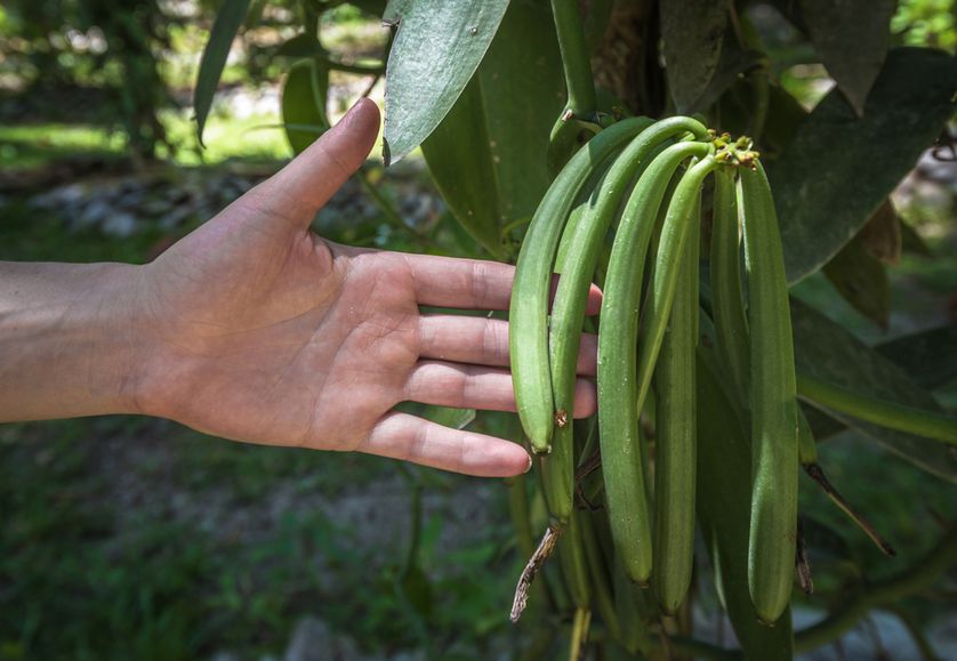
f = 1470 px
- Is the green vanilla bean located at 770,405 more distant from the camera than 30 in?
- no
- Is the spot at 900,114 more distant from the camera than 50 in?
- no
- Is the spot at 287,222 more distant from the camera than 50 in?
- no
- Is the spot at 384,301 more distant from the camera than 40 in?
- no
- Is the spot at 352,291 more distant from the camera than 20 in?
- yes
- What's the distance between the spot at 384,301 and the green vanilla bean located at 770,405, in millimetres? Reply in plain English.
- Measured point to point, the spot at 384,301 and the green vanilla bean located at 770,405 are 199 mm apart.
